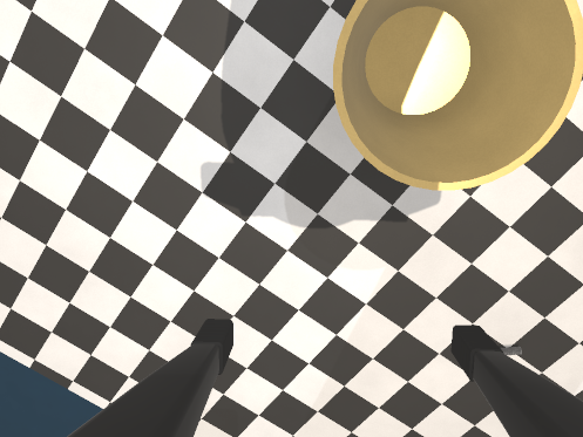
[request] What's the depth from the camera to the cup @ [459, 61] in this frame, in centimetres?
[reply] 19.9 cm
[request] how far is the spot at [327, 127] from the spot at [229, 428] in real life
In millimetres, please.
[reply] 229 mm
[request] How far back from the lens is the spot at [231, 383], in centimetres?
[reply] 29.9 cm
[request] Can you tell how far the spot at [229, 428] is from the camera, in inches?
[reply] 12.4 in
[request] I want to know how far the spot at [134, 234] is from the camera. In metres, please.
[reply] 0.260 m
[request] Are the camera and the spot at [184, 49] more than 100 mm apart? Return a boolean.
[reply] True
